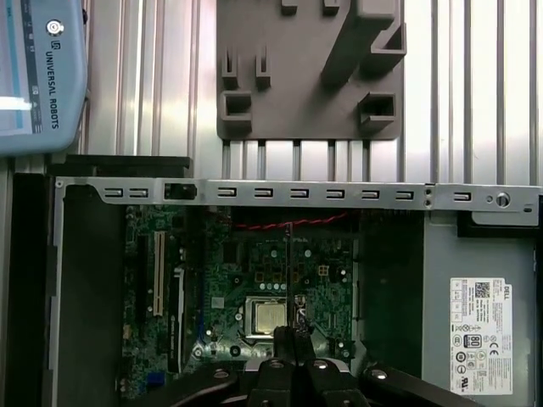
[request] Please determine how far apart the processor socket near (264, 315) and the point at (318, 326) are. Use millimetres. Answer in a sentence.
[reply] distance from the processor socket near (264, 315) to the point at (318, 326) is roughly 60 mm
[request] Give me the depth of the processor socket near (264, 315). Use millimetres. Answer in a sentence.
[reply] The z-distance from the camera to the processor socket near (264, 315) is 352 mm.
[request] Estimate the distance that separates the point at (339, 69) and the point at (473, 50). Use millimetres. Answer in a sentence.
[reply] The estimated distance from the point at (473, 50) to the point at (339, 69) is 177 mm.
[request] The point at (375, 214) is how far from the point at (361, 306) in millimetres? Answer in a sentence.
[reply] distance from the point at (361, 306) to the point at (375, 214) is roughly 108 mm
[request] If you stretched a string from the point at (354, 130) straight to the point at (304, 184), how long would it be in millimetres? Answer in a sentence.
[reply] The straight-line distance between the point at (354, 130) and the point at (304, 184) is 198 mm.
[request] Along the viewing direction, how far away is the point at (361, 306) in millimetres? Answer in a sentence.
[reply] The photo places the point at (361, 306) at a depth of 361 mm.
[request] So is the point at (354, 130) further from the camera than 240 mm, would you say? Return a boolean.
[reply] True
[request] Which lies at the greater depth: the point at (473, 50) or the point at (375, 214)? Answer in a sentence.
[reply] Comparing the point at (473, 50) with the point at (375, 214), the object at greater depth is the point at (473, 50).
